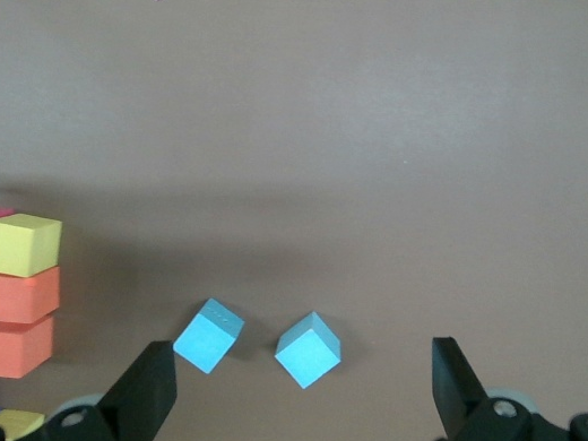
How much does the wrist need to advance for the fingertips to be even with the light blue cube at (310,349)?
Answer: Approx. 374 mm.
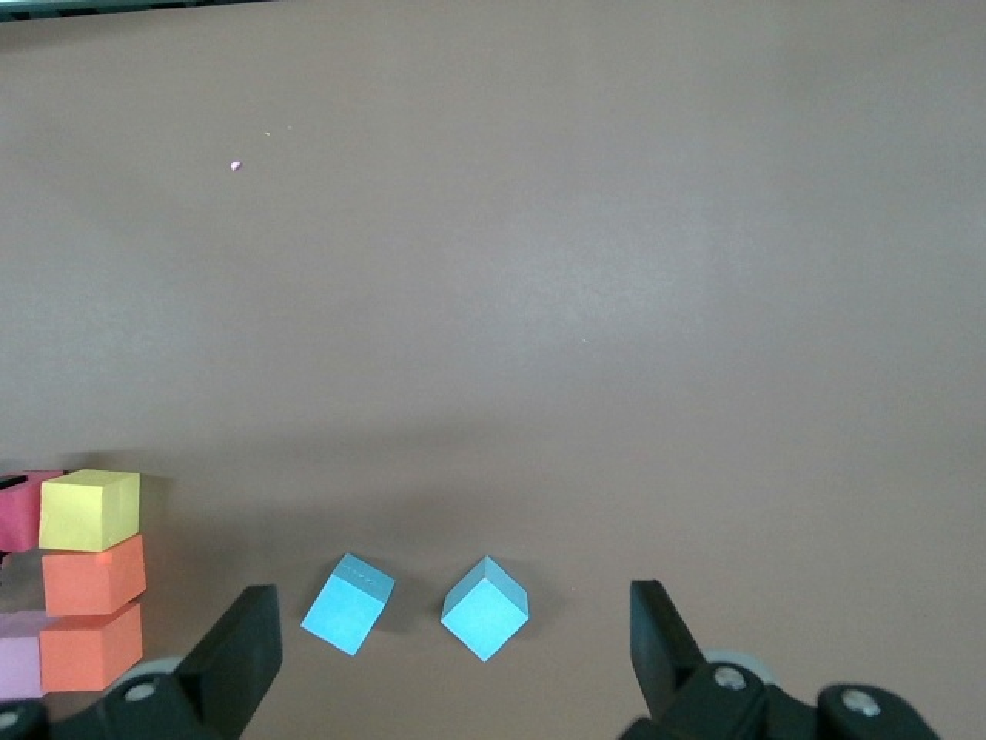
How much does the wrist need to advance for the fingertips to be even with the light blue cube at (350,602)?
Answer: Approx. 378 mm.
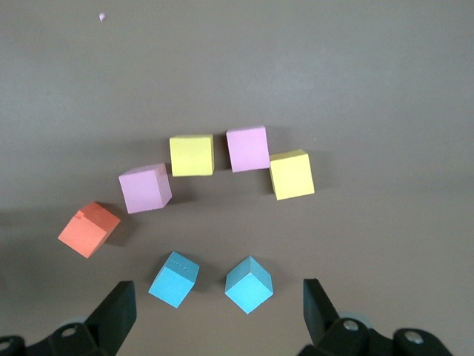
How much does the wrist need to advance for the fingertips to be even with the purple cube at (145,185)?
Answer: Approx. 293 mm.
